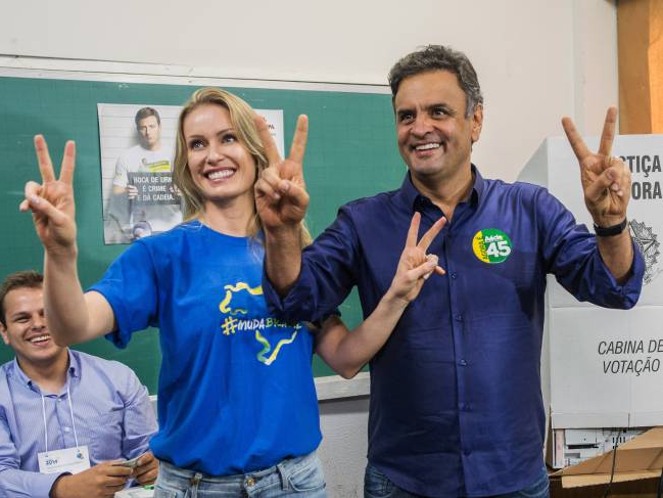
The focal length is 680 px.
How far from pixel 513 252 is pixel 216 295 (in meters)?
0.63

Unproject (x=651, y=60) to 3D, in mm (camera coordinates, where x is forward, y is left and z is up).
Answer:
(2937, -1389, 817)

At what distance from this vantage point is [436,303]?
1406 millimetres

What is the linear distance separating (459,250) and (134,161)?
1344 millimetres

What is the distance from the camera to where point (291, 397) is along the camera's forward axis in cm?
128

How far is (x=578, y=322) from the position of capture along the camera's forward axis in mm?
1985

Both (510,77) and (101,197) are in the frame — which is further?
(510,77)

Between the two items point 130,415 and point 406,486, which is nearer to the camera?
point 406,486

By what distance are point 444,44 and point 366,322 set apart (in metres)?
1.82

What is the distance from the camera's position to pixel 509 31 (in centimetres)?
295

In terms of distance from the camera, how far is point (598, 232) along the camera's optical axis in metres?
1.31

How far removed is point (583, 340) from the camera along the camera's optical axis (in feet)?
6.50

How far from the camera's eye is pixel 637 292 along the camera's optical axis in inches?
52.7

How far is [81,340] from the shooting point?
115cm

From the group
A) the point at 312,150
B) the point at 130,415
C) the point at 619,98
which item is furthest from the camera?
the point at 619,98

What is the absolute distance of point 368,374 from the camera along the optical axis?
2.67 meters

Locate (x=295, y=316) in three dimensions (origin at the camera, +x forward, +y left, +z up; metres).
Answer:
(1.30, 0.07, -0.13)

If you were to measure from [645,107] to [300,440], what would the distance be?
2.41 metres

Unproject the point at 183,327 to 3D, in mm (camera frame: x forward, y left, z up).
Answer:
(1248, 274, -145)

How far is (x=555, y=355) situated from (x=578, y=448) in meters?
0.29

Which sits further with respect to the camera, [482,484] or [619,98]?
[619,98]

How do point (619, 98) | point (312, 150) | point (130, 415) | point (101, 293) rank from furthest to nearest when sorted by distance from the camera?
point (619, 98) → point (312, 150) → point (130, 415) → point (101, 293)

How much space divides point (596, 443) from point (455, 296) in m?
0.94
